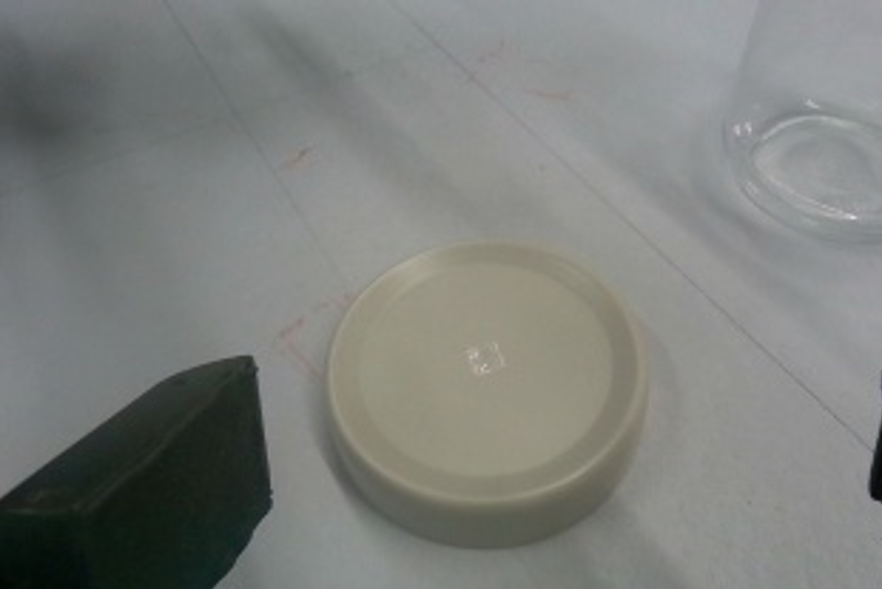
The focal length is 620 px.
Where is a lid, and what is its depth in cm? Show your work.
Position in the image: (487, 359)
Edge pixels: (331, 394), (644, 394)
Size in the image = 644 − 331 = 313 px
Physical size ≈ 7.6 cm
Depth = focal length × physical size ÷ size in the image = 620 × 7.6 ÷ 313 = 15.1 cm
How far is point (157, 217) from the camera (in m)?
0.212
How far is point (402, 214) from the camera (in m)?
0.212
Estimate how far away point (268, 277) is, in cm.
19.7
